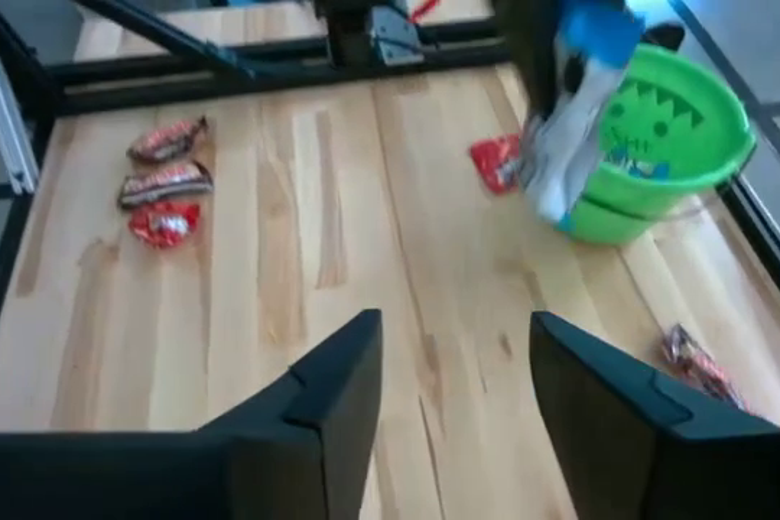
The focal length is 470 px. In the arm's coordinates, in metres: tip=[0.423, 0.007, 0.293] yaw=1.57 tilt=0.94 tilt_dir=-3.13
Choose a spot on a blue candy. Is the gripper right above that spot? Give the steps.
Blue candy: pixel (592, 33)
Going straight down, the gripper lands at: (447, 496)
Gap right in the image ≈ 0.041 m
Gap up in the image ≈ 0.088 m
Image right, in the arm's axes = (cos(yaw), sin(yaw)) = (cos(1.57), sin(1.57)) = (0.001, 1.000)
Image up, in the arm's axes = (-sin(yaw), cos(yaw)) = (-1.000, 0.001)
Move = gap right × image right + gap up × image up = 0.041 × (0.001, 1.000) + 0.088 × (-1.000, 0.001) = (-0.088, 0.041) m
Target = tip + move = (0.423, 0.007) + (-0.088, 0.041) = (0.335, 0.048) m
Length of the move = √((-0.088)² + 0.041²) = 0.097 m
Lined up (within 0.02 m)? 0.097 ≥ 0.02, so no
